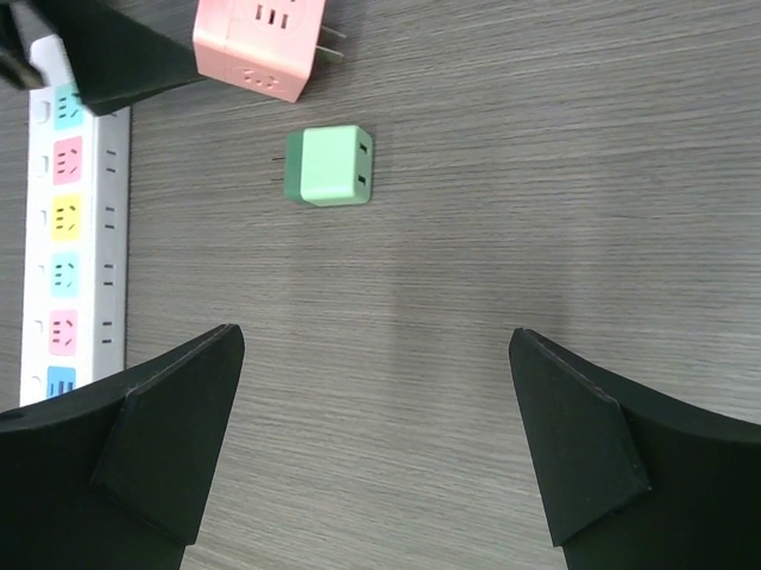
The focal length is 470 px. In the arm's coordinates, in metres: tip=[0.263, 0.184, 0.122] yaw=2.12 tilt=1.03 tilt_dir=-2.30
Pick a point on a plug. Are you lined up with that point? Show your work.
Plug: pixel (259, 46)
Going straight down, the gripper lands at: (464, 335)
Gap right in the image ~ -0.086 m
Gap up in the image ~ 0.144 m
Image right, in the arm's axes = (cos(yaw), sin(yaw)) = (cos(2.12), sin(2.12)) = (-0.522, 0.853)
Image up, in the arm's axes = (-sin(yaw), cos(yaw)) = (-0.853, -0.522)
Move = gap right * image right + gap up * image up = -0.086 * (-0.522, 0.853) + 0.144 * (-0.853, -0.522) = (-0.078, -0.149) m
Target = tip + move = (0.263, 0.184) + (-0.078, -0.149) = (0.185, 0.035) m
Distance to move = sqrt((-0.078)**2 + (-0.149)**2) = 0.168 m
Lined up (within 0.02 m)? 0.168 >= 0.02, so no
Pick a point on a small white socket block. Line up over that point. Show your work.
Small white socket block: pixel (77, 201)
Going straight down, the gripper lands at: (464, 335)
Gap right in the image ~ -0.272 m
Gap up in the image ~ 0.092 m
Image right, in the arm's axes = (cos(yaw), sin(yaw)) = (cos(2.12), sin(2.12)) = (-0.522, 0.853)
Image up, in the arm's axes = (-sin(yaw), cos(yaw)) = (-0.853, -0.522)
Move = gap right * image right + gap up * image up = -0.272 * (-0.522, 0.853) + 0.092 * (-0.853, -0.522) = (0.064, -0.280) m
Target = tip + move = (0.263, 0.184) + (0.064, -0.280) = (0.327, -0.096) m
Distance to move = sqrt(0.064**2 + (-0.280)**2) = 0.287 m
Lined up already (within 0.02 m)? 0.287 >= 0.02, so no
